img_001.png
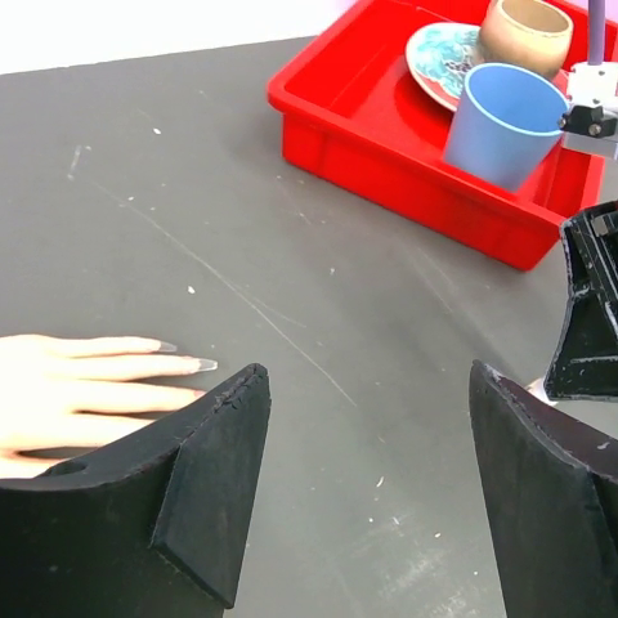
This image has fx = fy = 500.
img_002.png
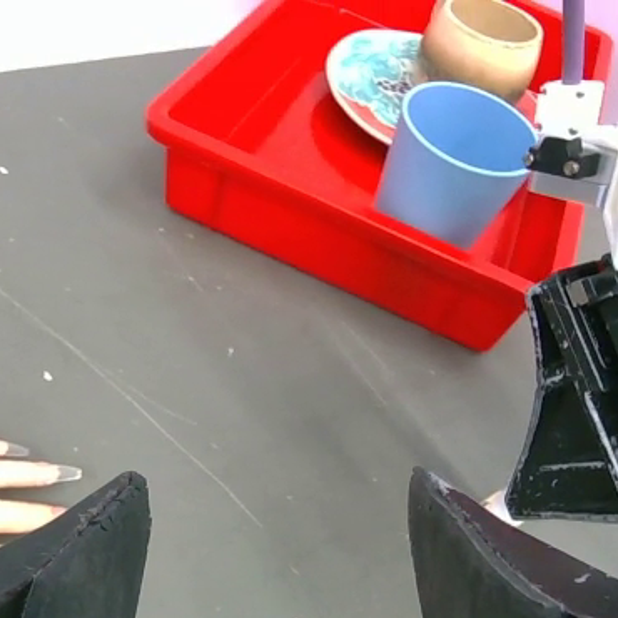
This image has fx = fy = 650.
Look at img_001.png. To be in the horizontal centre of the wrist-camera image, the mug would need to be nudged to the left.
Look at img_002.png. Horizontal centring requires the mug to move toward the left.
